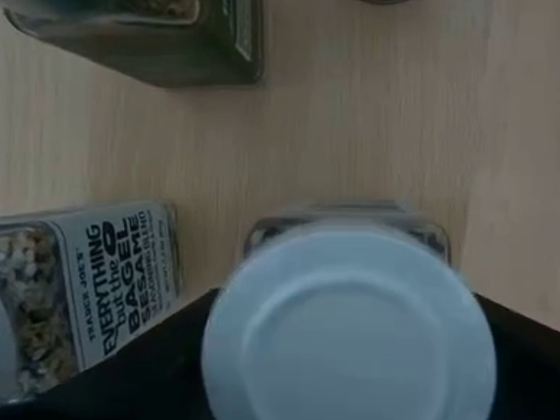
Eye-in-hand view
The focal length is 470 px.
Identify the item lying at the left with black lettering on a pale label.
It is a container of Trader Joe's Everything but the Bagel sesame seasoning blend.
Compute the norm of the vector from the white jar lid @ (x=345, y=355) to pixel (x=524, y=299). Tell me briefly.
Roughly 282 millimetres in a straight line.
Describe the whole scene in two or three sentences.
Several seasoning-style containers sit on a light wood-grain surface, seen from above. One lies on its side at the left with its printed label showing, and another at the bottom shows a round white lid to the camera. Part of a dark greenish container is visible at the upper left, and dark gripper parts show at the lower edge.
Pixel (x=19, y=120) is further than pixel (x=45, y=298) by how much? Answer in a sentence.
It's 86 millimetres deeper.
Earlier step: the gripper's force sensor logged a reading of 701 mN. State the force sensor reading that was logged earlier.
The logged force sensor reading was 701 mN.
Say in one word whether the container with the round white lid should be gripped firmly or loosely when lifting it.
Firmly
